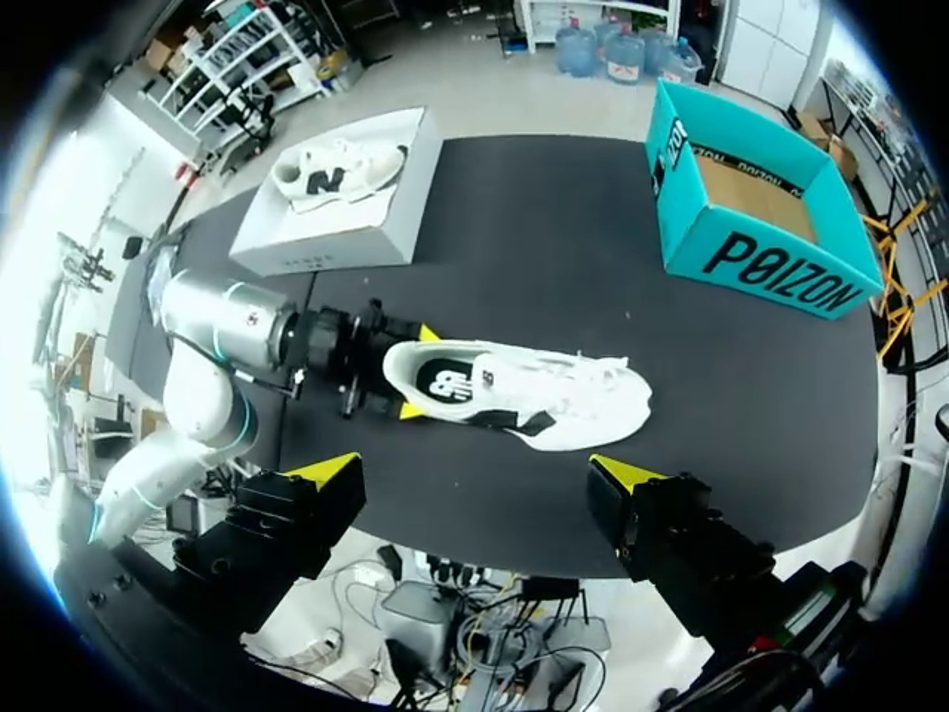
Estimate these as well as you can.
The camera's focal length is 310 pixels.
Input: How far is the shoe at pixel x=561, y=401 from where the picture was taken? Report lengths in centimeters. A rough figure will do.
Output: 29
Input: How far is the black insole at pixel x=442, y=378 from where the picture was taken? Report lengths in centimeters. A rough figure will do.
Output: 37
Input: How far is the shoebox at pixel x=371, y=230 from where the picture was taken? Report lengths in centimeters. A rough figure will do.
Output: 38
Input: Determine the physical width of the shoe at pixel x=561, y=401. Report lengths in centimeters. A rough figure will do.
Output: 9
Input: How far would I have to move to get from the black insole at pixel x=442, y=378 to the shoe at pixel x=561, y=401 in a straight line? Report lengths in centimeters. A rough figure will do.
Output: 14
